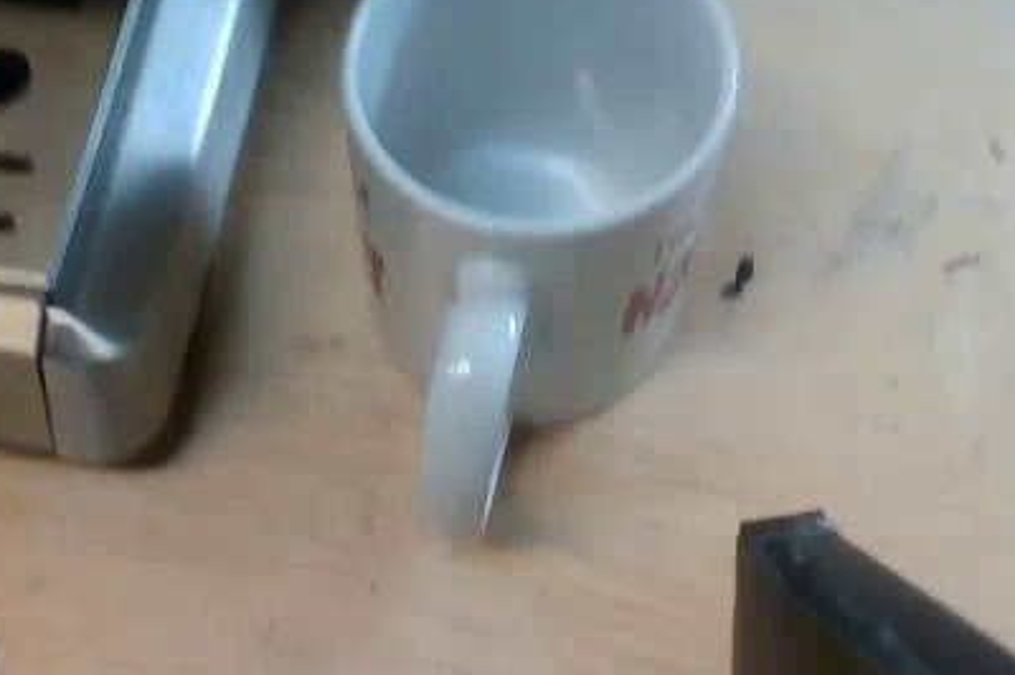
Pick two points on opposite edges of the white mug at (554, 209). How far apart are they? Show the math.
True size ~ 7.4 cm
Edge pixels: (364, 236), (711, 188)
Size in pixels = sqrt((711 - 364)**2 + (236 - 188)**2) = 350 px
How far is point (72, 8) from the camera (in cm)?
38.1
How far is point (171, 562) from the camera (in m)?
0.378
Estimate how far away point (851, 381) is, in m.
0.386
